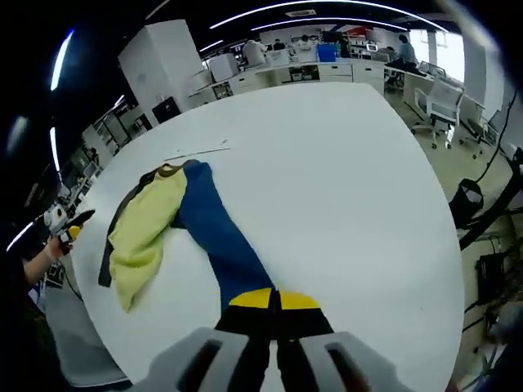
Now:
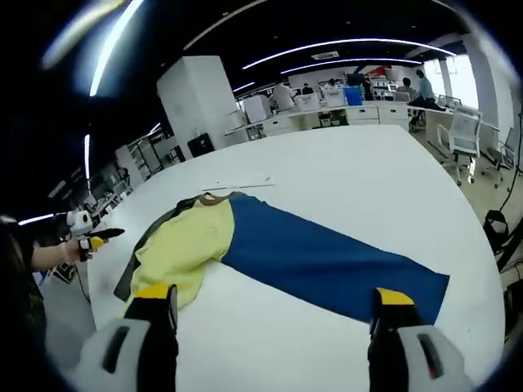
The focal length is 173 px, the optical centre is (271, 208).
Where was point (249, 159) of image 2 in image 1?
[208, 122]
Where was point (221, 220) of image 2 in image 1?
[177, 189]
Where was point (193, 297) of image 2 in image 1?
[156, 268]
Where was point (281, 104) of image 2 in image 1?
[251, 60]
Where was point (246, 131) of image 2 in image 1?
[212, 90]
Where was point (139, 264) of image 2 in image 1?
[112, 248]
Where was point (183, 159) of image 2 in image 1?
[149, 127]
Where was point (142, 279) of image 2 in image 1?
[116, 262]
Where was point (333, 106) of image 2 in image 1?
[303, 62]
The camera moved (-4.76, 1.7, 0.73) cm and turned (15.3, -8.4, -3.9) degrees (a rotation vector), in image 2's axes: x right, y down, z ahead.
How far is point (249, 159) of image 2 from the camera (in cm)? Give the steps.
In image 1: (208, 122)
Lens distortion: too large to triangulate
Depth by eye ≈ 69.5 cm
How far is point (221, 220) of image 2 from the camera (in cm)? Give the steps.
In image 1: (177, 189)
Lens distortion: too large to triangulate
Depth by eye ≈ 35.6 cm
